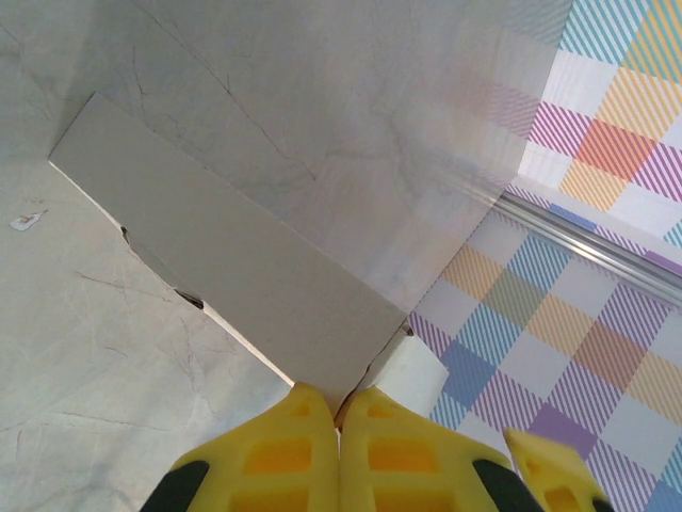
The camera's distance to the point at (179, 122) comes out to 0.17 meters.
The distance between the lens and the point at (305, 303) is 0.10 meters.
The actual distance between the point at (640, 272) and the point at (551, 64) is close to 0.42 meters.
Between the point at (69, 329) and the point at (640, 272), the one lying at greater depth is the point at (640, 272).
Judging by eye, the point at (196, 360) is 0.27 meters from the camera.
